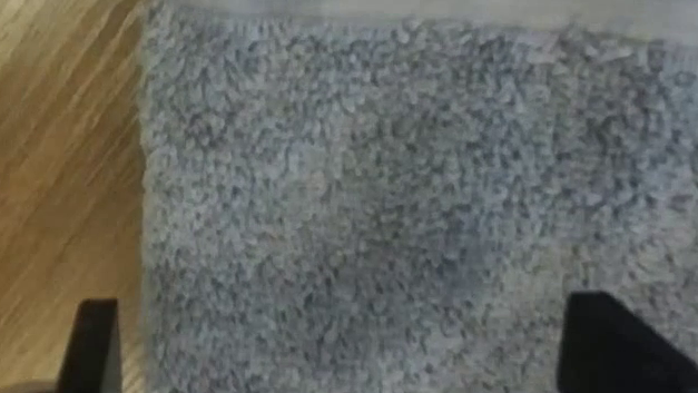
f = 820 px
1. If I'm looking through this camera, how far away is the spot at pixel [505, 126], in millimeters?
192 mm
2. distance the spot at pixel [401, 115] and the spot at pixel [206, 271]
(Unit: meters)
0.06 m
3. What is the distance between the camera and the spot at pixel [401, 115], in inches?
8 in
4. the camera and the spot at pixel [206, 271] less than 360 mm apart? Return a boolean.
true
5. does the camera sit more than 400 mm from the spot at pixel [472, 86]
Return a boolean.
false
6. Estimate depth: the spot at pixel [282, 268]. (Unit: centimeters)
20 cm
